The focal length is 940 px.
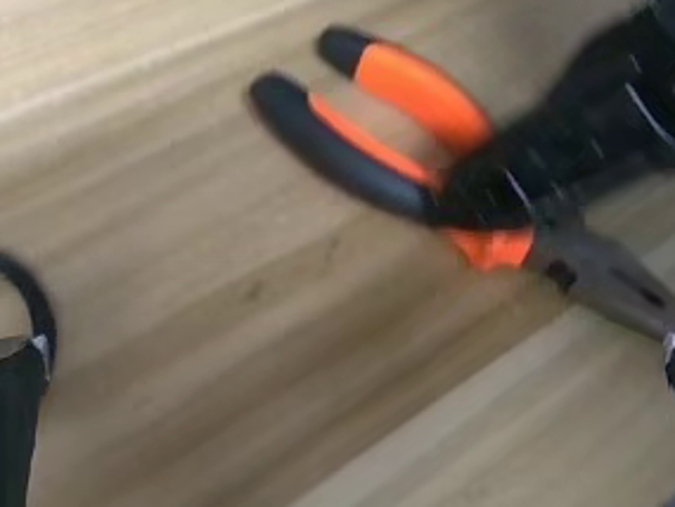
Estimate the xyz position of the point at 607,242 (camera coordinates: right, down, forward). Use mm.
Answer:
(79, -3, 280)

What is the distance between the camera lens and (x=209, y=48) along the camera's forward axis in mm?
292

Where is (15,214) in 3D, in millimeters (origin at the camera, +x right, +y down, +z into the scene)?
(-85, -10, 244)

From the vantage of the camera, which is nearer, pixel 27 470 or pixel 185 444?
pixel 27 470

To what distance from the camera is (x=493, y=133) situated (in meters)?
0.262

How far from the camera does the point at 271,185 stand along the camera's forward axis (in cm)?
26.9

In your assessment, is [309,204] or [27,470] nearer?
[27,470]

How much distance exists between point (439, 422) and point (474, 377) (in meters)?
0.017

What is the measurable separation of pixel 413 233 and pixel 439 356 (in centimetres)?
4.0

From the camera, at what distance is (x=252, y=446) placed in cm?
22.6

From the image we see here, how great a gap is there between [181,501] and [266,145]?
0.109 m

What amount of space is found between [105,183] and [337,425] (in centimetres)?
9.2

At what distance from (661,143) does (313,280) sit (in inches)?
3.70

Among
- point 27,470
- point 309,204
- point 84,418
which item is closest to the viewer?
point 27,470

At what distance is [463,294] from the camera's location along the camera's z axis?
0.265 m

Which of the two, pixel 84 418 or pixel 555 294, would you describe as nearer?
pixel 84 418

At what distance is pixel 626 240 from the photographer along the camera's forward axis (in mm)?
298

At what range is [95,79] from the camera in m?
0.275

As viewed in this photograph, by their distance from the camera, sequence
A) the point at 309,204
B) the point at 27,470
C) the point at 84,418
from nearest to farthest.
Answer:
the point at 27,470
the point at 84,418
the point at 309,204

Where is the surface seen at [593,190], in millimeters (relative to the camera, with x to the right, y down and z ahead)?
(66, -16, 247)

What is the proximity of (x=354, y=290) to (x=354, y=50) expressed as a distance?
3.25 inches

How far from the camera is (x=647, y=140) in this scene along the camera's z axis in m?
0.226

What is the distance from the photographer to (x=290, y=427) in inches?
9.08
